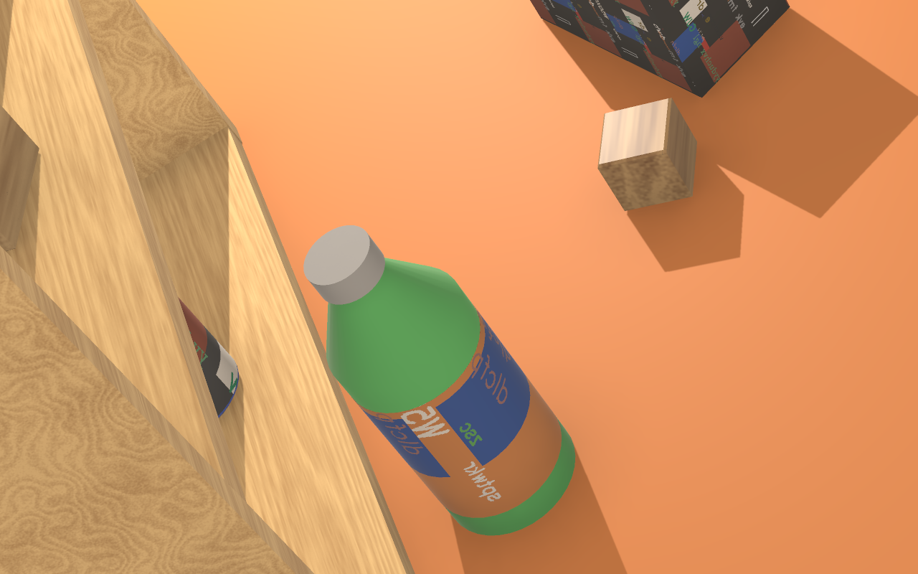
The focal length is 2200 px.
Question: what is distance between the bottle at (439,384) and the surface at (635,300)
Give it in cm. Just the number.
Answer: 15.5

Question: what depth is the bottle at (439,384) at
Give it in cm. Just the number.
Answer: 89.2

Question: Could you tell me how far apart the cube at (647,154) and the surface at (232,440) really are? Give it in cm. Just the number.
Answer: 24.1

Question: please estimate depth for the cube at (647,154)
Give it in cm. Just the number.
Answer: 101.8

